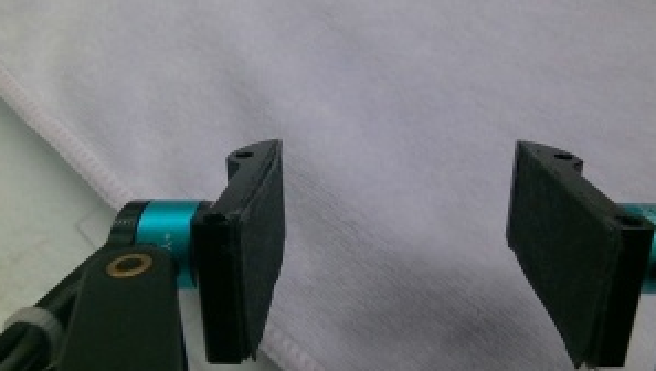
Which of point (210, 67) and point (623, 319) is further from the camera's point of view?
point (210, 67)

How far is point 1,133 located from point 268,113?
0.297 feet

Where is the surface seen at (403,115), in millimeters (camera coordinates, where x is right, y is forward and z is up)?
(26, 164, 24)

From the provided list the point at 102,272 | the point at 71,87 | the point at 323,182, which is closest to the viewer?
the point at 102,272

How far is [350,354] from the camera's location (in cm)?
12.6

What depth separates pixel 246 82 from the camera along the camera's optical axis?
174 millimetres

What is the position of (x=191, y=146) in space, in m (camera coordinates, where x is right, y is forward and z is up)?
(-0.045, 0.161, 0.013)

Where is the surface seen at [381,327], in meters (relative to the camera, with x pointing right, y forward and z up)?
(0.014, 0.129, -0.038)

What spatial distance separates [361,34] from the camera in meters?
0.184

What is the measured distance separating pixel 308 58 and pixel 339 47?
13 mm

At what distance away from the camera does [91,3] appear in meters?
0.200

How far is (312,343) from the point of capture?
128 mm

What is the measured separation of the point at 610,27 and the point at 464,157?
0.093 metres

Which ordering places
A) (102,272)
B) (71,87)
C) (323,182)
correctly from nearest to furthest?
1. (102,272)
2. (323,182)
3. (71,87)

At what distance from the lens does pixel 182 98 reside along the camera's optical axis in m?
0.171

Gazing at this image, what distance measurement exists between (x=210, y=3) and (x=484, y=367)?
16.8cm

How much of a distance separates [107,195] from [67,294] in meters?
0.085

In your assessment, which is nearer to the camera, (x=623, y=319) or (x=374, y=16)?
(x=623, y=319)

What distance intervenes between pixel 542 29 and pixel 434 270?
0.369ft

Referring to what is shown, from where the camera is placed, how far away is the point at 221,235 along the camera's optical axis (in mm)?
72

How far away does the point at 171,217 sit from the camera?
3.25 inches

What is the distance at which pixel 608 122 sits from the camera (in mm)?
160

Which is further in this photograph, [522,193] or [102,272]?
[522,193]
